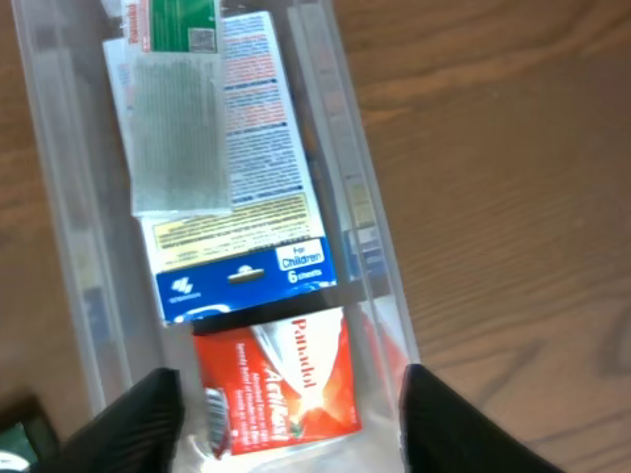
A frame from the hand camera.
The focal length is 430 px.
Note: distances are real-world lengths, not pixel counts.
### Say how far pixel (161,389) is from pixel (104,442).
2.6 cm

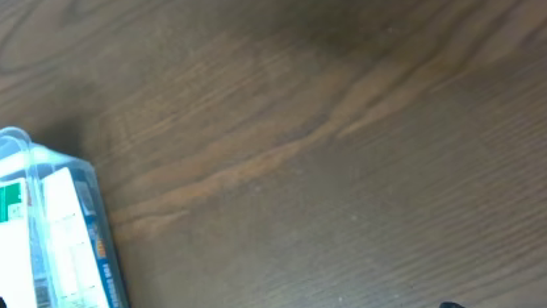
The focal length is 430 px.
### Say how far pixel (218,125) is from pixel (500,11).
23.0 cm

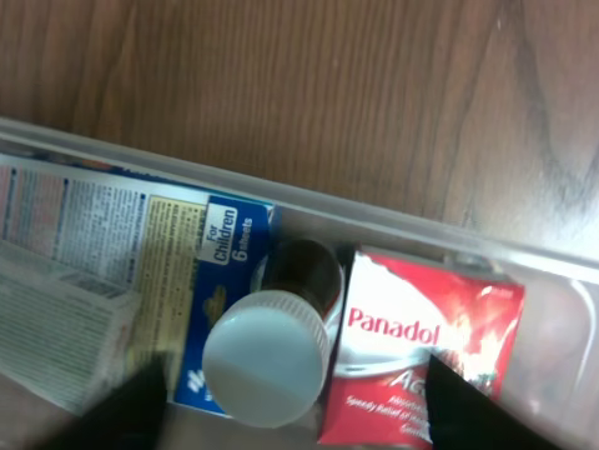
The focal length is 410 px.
### Say how far pixel (68,218) is from pixel (18,163).
3.6 cm

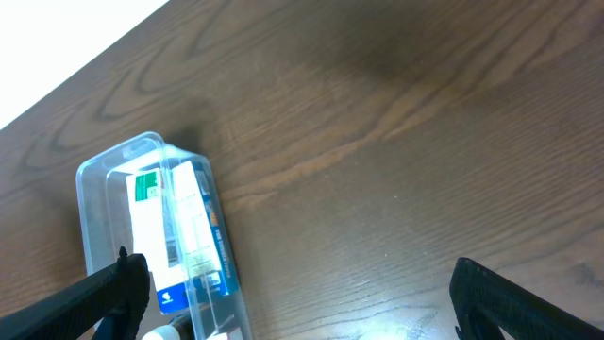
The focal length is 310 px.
### Say how far pixel (59,148) is from pixel (17,127).
13.1 cm

